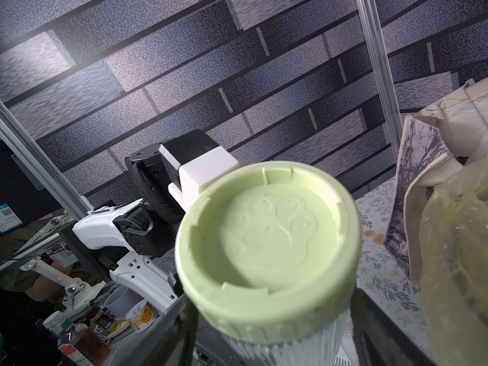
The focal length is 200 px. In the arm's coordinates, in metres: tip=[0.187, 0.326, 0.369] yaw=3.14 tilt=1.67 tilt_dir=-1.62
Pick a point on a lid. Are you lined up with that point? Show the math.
Lid: pixel (267, 241)
Going straight down, the gripper lands at: (272, 301)
Offset right in the picture ≈ 0.011 m (measured in the arm's xy plane; from this camera angle, the point appears left of the landing spot)
Offset up in the picture ≈ -0.002 m
Picture right, in the arm's axes = (cos(yaw), sin(yaw)) = (cos(3.14), sin(3.14)) = (-1.000, 0.002)
Picture up, in the arm's axes = (-sin(yaw), cos(yaw)) = (-0.002, -1.000)
Move = offset right × picture right + offset up × picture up = 0.011 × (-1.000, 0.002) + (-0.002) × (-0.002, -1.000) = (-0.011, 0.002) m
Goal = tip + move = (0.187, 0.326) + (-0.011, 0.002) = (0.176, 0.328) m
Length of the move = √((-0.011)² + 0.002²) = 0.011 m
Lined up (within 0.02 m)? 0.011 < 0.02, so yes
